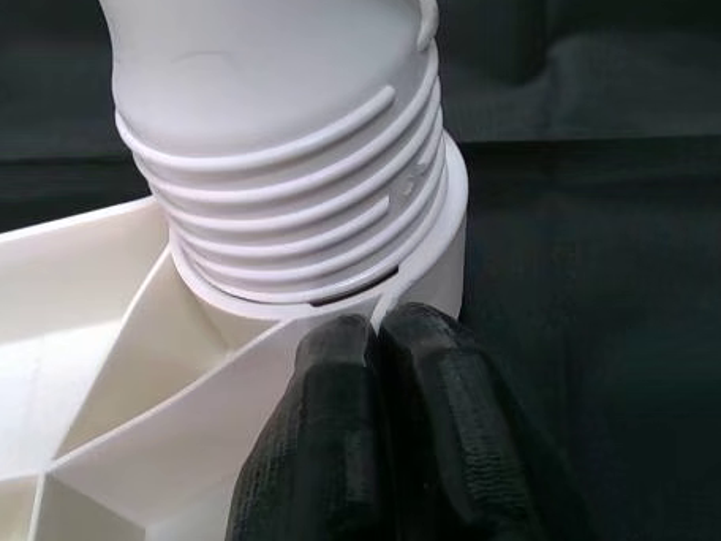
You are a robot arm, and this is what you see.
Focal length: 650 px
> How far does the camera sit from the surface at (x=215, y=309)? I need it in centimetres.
About 12.3 centimetres
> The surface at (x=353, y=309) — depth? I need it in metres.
About 0.108 metres
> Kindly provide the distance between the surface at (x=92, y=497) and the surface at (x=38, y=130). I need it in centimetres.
About 18.1 centimetres
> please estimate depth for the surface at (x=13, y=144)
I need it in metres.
About 0.263 metres
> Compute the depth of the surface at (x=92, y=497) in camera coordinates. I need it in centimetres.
About 13.9 centimetres
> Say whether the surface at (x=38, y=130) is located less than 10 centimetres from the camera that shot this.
No
